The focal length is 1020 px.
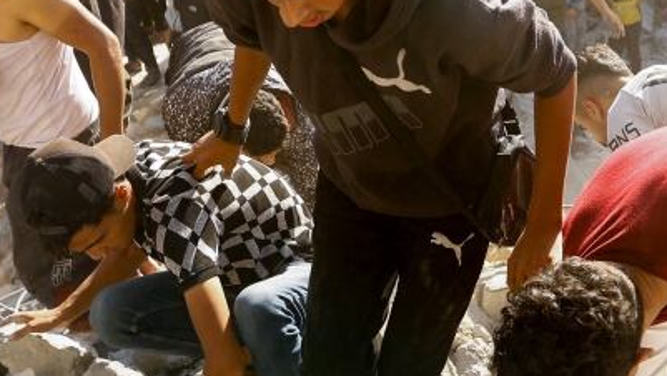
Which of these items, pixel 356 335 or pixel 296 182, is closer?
pixel 356 335

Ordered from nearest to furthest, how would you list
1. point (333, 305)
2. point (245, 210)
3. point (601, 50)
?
point (333, 305) → point (245, 210) → point (601, 50)

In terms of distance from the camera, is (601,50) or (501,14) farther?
(601,50)

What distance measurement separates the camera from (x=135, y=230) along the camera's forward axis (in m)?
2.97

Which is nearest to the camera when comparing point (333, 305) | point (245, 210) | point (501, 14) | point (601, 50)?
point (501, 14)

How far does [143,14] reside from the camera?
7619 mm

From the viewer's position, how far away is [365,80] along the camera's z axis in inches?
88.6

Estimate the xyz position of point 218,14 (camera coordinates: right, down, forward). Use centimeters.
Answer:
(-28, -43, 252)

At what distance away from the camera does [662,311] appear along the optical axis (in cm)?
229

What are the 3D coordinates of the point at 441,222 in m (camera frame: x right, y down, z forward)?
(0.27, 0.08, 2.50)

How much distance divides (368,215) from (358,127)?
0.33 m

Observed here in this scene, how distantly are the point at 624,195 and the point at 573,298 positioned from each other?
0.50 m

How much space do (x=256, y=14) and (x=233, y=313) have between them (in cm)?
93

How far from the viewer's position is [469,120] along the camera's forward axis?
7.72 feet

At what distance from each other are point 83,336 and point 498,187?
76.7 inches

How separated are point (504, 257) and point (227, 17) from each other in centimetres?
275

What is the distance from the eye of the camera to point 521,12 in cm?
210

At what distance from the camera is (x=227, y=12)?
2.48m

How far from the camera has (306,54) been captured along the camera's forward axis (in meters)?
2.30

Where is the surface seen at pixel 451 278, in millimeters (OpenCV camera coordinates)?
(291, 223, 2511)

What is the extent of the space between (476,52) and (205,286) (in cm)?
112

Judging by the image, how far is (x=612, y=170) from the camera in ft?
8.41
